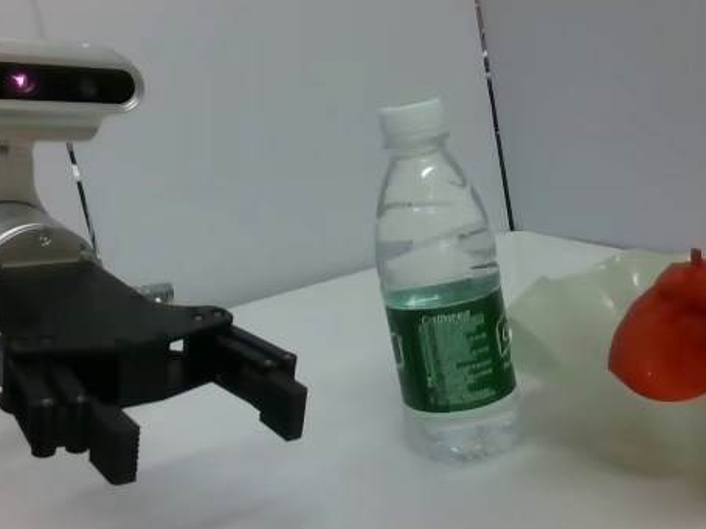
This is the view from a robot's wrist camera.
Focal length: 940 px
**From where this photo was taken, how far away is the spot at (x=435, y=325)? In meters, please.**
That's 0.453 m.

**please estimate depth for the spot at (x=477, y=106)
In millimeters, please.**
Close to 935 mm.

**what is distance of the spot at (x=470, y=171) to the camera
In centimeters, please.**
About 94.5 cm from the camera.

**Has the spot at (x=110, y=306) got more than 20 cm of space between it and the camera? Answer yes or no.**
Yes

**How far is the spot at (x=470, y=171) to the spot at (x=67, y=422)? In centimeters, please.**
I'd say 67.0 cm.

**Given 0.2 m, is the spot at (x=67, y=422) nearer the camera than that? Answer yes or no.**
No

